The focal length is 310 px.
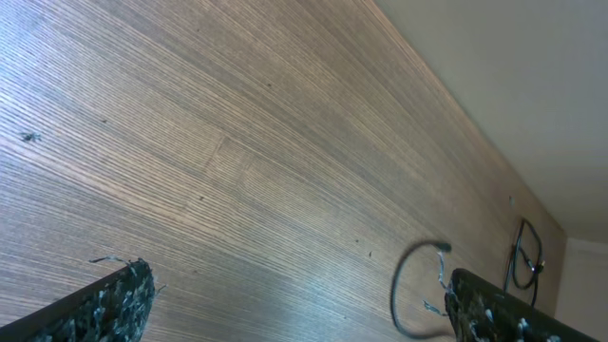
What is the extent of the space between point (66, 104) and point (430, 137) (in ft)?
1.539

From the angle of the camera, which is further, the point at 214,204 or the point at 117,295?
the point at 214,204

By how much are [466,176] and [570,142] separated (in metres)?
0.177

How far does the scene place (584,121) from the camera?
47.2 centimetres

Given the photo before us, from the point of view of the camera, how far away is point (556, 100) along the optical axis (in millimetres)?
460

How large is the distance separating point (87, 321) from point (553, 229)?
99.6 cm

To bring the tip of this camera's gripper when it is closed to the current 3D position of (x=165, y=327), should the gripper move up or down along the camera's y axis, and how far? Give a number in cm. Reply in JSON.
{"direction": "down", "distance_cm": 10.7}

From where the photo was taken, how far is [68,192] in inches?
9.39

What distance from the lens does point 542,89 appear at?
452mm

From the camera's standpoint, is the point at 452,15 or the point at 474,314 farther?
the point at 452,15

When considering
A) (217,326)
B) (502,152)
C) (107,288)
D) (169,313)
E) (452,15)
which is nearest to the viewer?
(107,288)

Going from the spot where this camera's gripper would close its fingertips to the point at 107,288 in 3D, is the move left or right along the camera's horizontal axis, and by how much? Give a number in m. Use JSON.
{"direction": "left", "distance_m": 0.047}

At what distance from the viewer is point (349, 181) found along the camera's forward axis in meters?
0.399

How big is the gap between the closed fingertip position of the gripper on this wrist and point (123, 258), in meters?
0.227

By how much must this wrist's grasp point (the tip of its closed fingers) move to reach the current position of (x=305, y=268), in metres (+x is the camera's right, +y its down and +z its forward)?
(0.002, 0.079, 0.265)

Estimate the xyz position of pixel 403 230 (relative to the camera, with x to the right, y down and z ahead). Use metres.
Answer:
(0.147, 0.087, 0.457)

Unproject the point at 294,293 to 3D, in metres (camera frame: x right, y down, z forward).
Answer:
(-0.012, 0.138, 0.351)

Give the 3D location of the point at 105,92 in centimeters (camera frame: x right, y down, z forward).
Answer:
(-16.5, -6.6, 25.3)

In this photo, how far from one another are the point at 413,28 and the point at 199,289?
0.445 meters

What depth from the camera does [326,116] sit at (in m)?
0.380

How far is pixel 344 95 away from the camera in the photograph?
0.397 meters

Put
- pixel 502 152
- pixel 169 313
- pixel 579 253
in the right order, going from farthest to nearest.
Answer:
pixel 579 253, pixel 502 152, pixel 169 313

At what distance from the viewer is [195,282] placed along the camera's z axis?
291mm

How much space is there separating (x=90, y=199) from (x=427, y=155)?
44.4 cm

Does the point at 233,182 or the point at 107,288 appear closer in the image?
the point at 107,288

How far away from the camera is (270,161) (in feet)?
1.103

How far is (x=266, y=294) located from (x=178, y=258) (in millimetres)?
104
